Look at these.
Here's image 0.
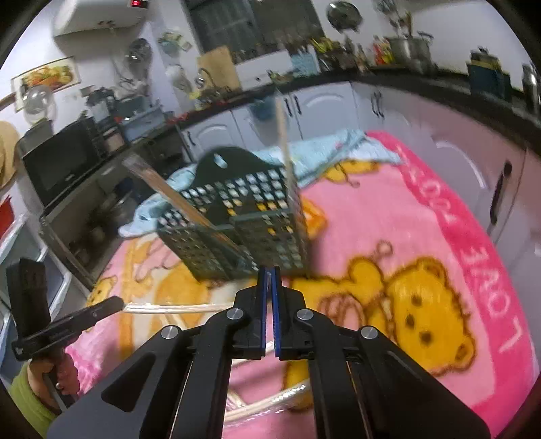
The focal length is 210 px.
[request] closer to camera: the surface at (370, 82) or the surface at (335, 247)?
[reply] surface at (335, 247)
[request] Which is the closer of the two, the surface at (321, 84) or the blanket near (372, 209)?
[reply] blanket near (372, 209)
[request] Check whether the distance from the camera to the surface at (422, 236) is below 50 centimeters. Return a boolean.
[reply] true
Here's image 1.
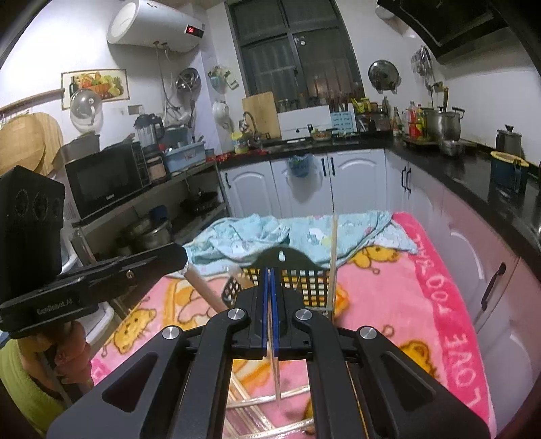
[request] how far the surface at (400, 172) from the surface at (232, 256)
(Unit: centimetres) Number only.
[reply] 96.7
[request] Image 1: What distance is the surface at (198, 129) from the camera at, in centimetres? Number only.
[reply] 174.5
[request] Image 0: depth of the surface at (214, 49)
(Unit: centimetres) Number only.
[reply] 142.6
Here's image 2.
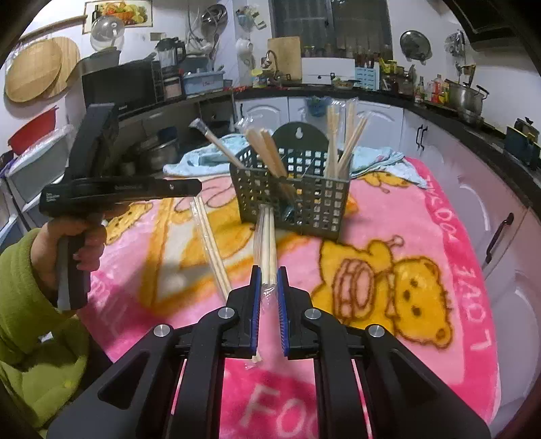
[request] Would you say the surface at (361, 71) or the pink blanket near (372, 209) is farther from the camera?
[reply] surface at (361, 71)
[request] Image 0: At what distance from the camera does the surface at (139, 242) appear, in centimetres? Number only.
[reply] 45.5
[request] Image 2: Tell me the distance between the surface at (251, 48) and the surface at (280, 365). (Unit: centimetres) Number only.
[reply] 214.8
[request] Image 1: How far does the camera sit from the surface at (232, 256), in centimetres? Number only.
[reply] 58.3
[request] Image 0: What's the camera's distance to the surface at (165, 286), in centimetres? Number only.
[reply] 30.8
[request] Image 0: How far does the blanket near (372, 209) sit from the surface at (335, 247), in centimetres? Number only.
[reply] 9.6
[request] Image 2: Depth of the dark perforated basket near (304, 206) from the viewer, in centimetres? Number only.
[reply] 29.5
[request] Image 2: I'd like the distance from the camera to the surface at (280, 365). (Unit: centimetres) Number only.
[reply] 17.3
